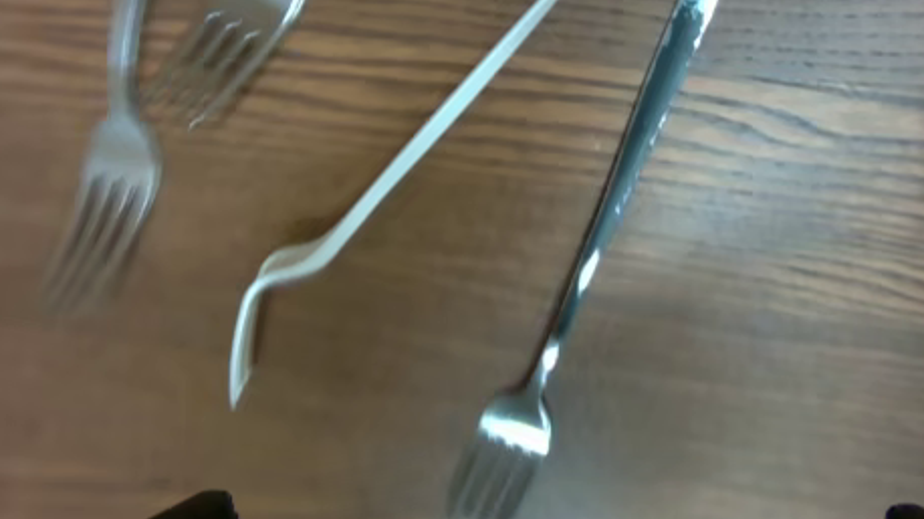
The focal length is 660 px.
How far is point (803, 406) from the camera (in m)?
0.22
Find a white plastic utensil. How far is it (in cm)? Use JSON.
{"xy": [297, 261], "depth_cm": 21.9}
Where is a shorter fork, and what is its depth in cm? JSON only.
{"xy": [220, 55], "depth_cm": 20.9}
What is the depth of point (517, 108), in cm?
20.6
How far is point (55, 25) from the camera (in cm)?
21.1
